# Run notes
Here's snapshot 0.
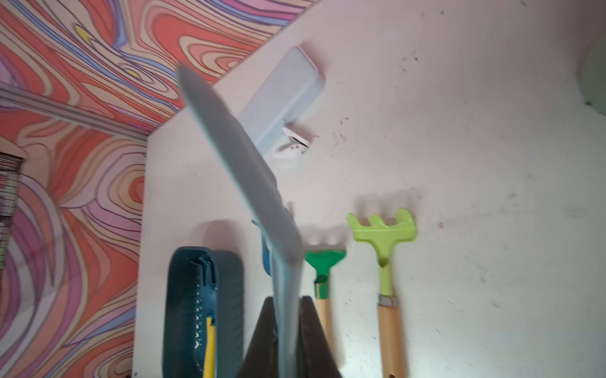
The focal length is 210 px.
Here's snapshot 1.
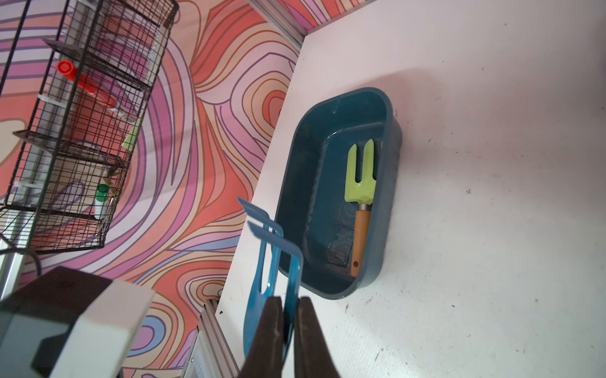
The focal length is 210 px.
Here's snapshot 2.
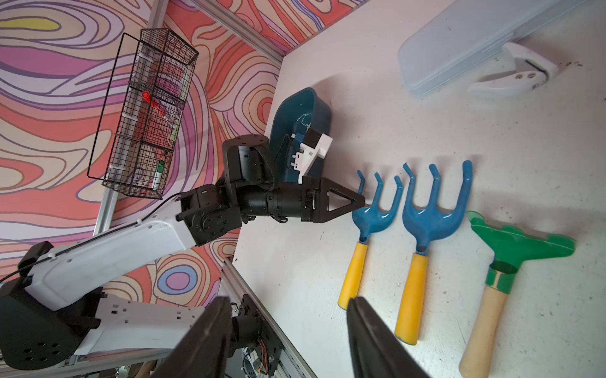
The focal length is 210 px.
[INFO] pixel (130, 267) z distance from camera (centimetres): 29
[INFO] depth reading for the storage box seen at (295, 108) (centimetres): 54
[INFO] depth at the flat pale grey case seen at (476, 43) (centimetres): 26
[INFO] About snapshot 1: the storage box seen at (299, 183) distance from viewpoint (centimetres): 38
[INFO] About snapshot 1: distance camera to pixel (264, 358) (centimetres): 6
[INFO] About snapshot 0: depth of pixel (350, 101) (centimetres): 32
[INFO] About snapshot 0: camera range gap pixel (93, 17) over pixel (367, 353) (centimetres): 16
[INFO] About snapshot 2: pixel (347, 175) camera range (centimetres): 41
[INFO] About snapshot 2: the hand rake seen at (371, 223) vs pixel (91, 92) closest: hand rake seen at (371, 223)
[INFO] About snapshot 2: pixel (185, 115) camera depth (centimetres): 65
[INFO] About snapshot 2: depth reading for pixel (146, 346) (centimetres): 36
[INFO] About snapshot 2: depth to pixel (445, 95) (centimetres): 30
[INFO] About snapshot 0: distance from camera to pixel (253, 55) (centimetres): 48
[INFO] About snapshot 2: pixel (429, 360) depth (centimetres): 25
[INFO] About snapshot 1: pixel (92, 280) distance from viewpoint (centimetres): 10
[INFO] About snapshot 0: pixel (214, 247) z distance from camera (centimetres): 46
